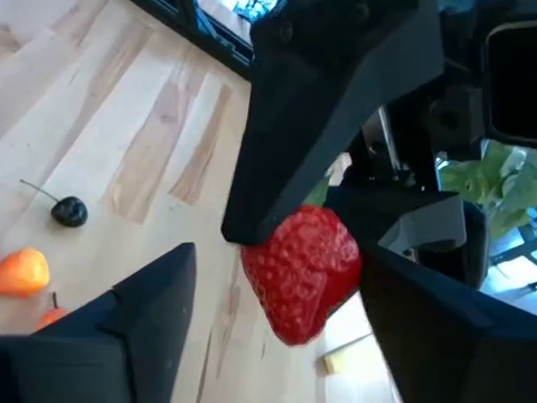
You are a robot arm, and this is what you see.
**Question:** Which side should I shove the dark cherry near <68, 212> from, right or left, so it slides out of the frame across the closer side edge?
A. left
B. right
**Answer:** B

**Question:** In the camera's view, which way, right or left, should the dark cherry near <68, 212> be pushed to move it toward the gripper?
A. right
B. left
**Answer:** A

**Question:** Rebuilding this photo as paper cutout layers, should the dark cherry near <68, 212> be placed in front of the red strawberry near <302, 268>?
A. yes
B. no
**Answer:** B

